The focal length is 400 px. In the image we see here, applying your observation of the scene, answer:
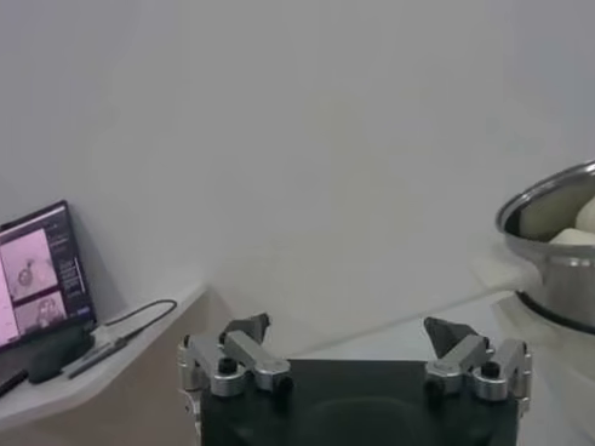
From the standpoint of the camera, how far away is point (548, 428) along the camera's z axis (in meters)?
0.39

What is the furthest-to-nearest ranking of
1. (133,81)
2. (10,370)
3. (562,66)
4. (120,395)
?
(120,395), (133,81), (10,370), (562,66)

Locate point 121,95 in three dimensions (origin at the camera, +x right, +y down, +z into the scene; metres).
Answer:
(-0.321, -0.235, 0.761)

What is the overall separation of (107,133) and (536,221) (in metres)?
0.74

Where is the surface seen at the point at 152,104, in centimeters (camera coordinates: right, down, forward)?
(-26.4, -21.6, 75.3)

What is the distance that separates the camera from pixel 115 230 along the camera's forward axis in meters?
0.82

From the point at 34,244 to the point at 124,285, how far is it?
0.605 feet

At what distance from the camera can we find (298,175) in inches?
28.54

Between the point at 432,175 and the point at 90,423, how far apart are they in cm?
91.2

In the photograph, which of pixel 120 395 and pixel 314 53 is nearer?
pixel 314 53

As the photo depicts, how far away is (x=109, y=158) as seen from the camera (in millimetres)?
790

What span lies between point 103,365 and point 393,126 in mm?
558

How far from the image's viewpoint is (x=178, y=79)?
2.410ft

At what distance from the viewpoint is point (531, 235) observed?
42.8cm

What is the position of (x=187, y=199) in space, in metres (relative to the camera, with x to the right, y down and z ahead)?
(-0.207, -0.045, 0.775)

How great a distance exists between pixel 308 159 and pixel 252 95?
14.9 cm

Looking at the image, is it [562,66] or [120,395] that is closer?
[562,66]

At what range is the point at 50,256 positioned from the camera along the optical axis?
31.96 inches

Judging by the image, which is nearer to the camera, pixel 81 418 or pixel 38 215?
pixel 38 215

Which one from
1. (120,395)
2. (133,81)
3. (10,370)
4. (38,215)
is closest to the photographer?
(10,370)

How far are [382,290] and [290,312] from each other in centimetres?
18.4

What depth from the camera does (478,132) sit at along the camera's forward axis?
64.8 centimetres

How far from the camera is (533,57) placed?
0.61 metres
